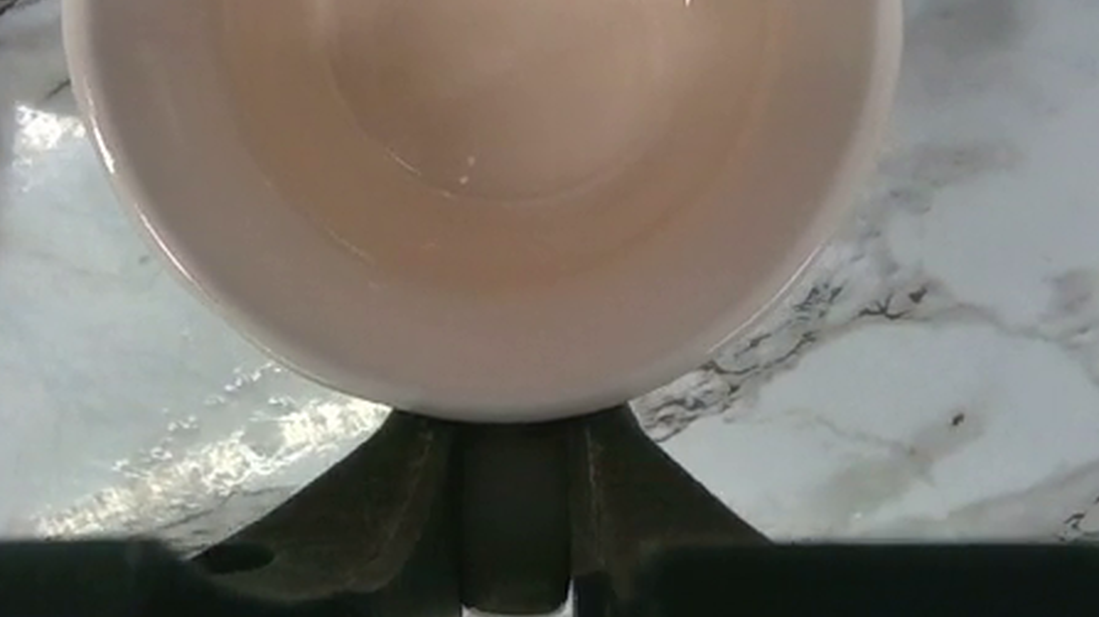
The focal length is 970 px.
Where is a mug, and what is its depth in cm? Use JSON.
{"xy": [475, 342], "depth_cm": 11.6}
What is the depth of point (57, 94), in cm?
18.5
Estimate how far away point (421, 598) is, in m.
0.08
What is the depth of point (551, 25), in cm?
16.4
